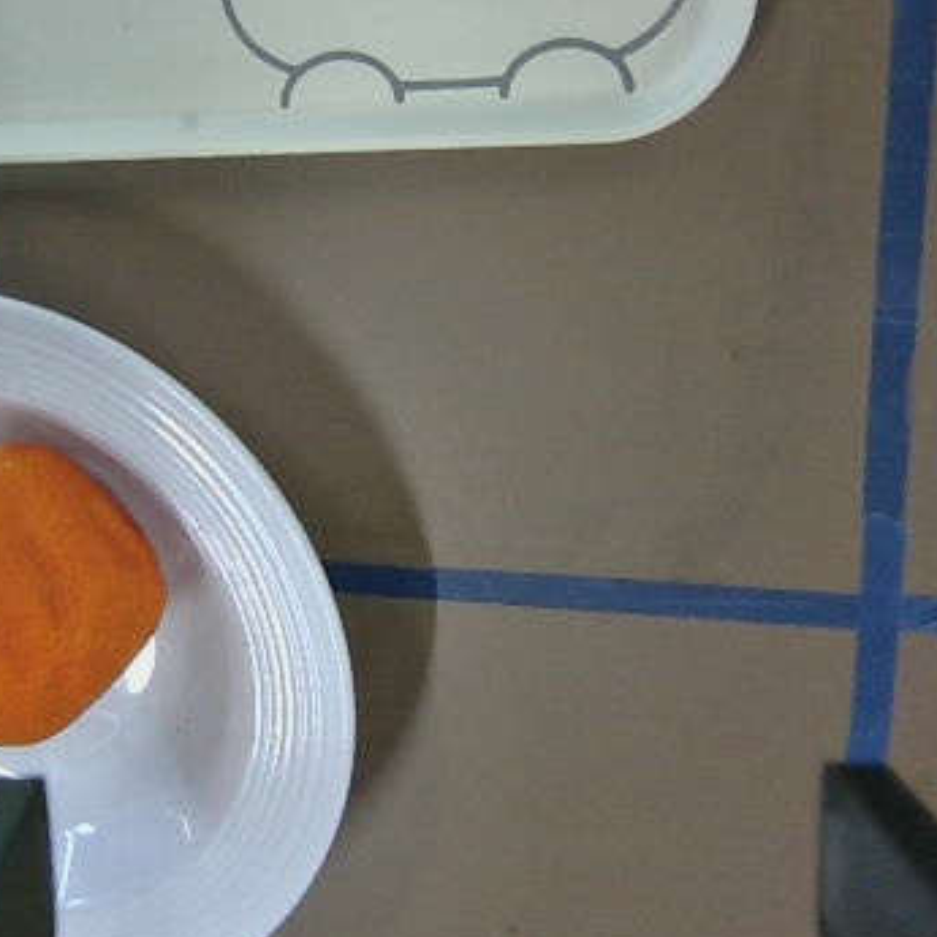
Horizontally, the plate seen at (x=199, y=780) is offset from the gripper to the left.
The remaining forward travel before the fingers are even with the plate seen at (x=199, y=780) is 0.195 metres.
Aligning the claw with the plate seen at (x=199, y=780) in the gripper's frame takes 0.051 metres left and 0.090 metres down.
